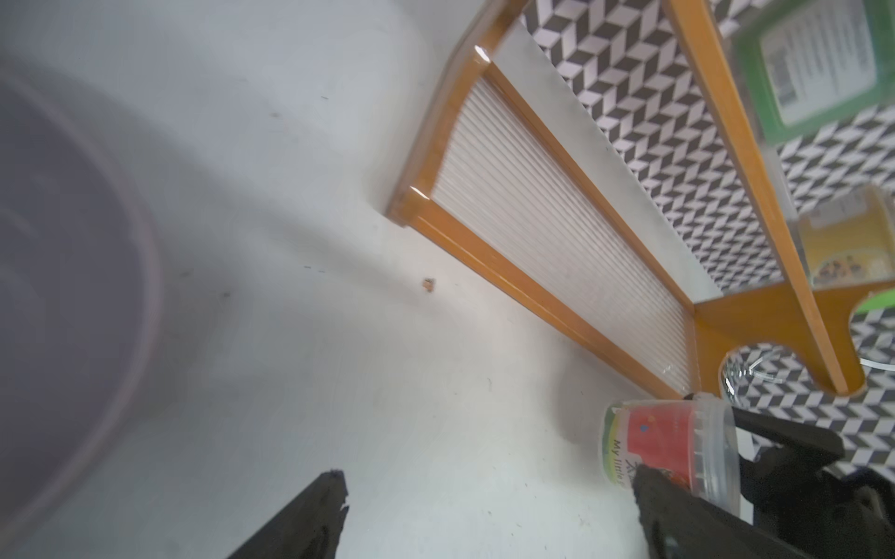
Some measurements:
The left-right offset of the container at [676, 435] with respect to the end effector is 11.5 cm to the right.
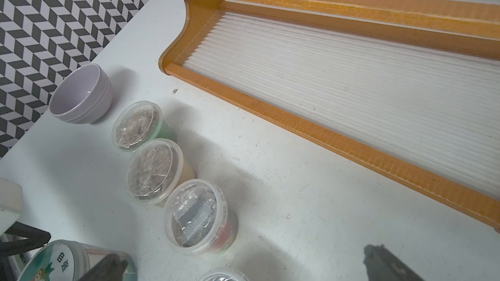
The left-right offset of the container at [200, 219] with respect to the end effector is 3.0 cm to the left.
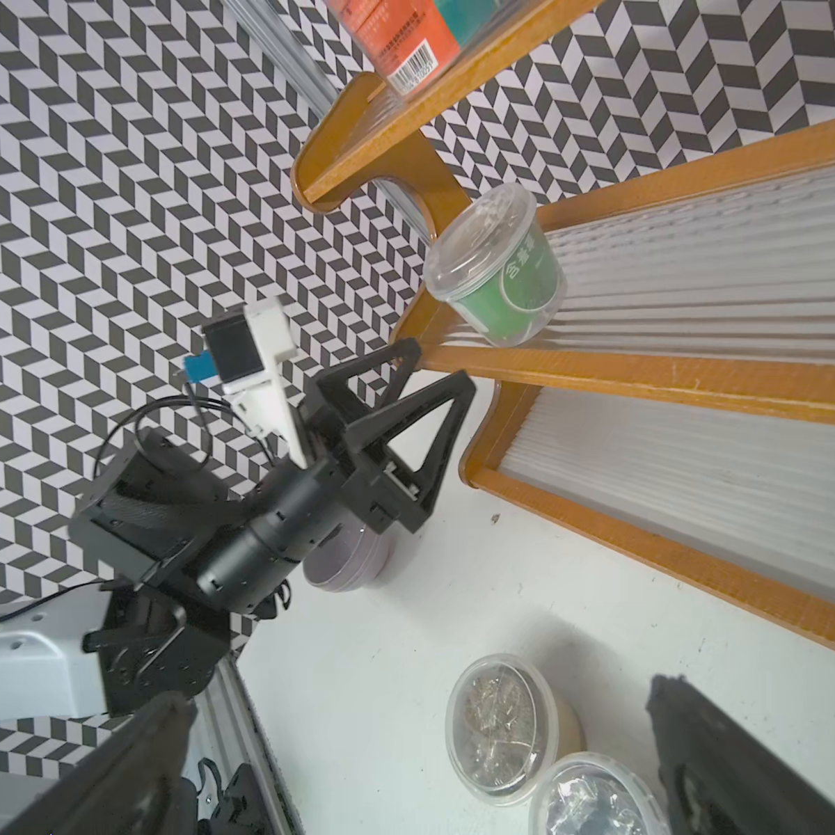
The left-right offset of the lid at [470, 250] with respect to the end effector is 4.5 cm to the right.
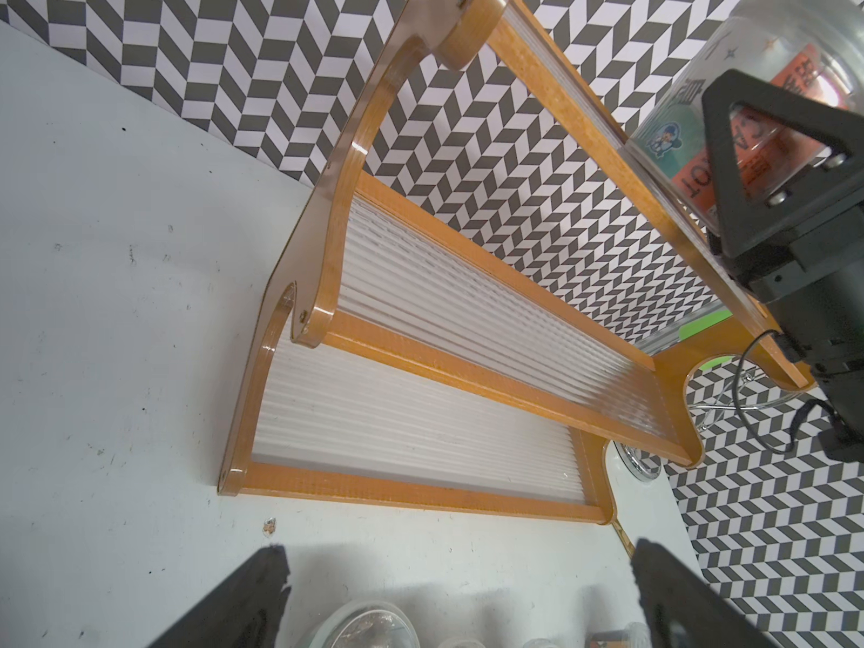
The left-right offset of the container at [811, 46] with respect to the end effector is 16.2 cm to the right.
